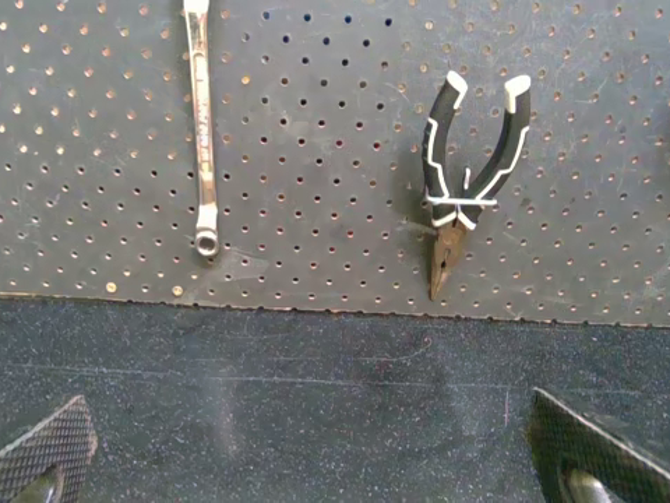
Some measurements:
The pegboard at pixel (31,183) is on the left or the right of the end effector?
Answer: The pegboard? left.
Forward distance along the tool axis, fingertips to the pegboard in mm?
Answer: Looks like 231 millimetres.
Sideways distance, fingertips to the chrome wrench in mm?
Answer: My estimate is 81 millimetres to the left.
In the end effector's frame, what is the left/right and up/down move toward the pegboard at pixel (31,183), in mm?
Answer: Move the gripper 210 millimetres to the left and 27 millimetres down.
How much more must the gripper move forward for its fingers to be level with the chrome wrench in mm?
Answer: 233 millimetres from the fingertips.
